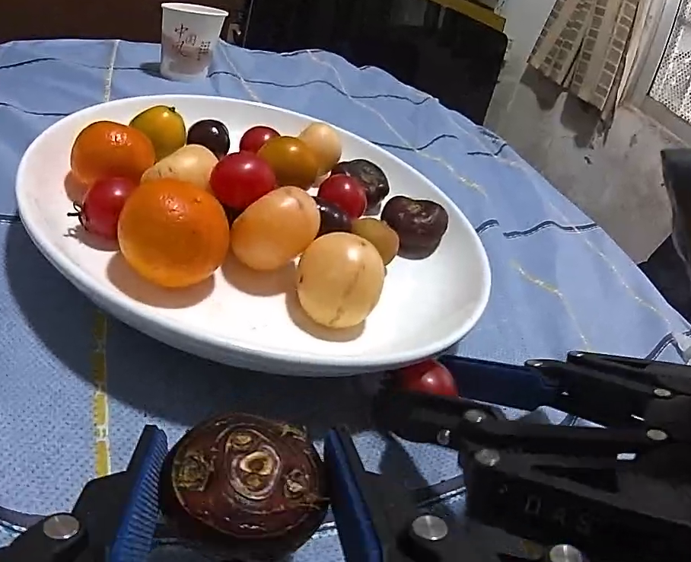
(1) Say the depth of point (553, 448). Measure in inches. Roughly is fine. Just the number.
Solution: 5
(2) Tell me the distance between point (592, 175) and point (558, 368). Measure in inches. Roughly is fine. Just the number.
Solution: 61
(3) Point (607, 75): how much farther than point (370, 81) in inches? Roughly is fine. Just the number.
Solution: 21
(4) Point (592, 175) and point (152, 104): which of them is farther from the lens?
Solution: point (592, 175)
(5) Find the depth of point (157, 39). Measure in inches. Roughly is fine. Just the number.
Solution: 44
